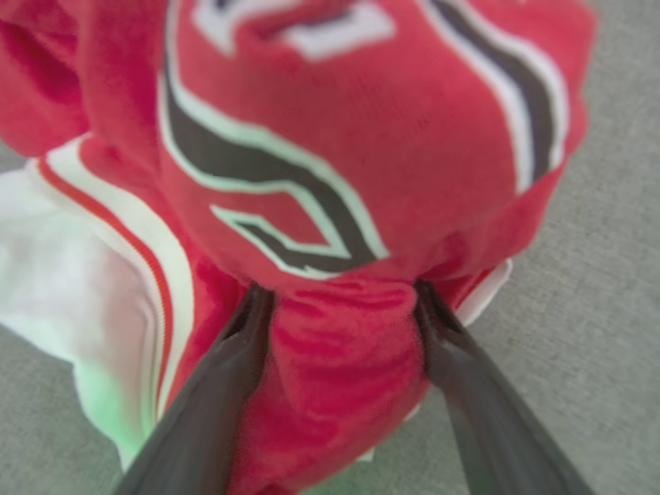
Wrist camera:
The distance between the lens and pixel [590, 264] is 3.9in.
The distance between the lens and pixel [476, 295] is 3.9in.
From the viewpoint of this photo, pixel [25, 460] is 4.3in away.
The distance from the camera to pixel [634, 36] is 4.6in.
Pixel [9, 430] has a depth from the camera of 4.4in.
Measured point to point, pixel [579, 239] and pixel [590, 264] are 0.3in apart.
The distance from the camera to pixel [504, 351] is 3.8in.
Pixel [579, 239] appears at a camera distance of 3.9in.
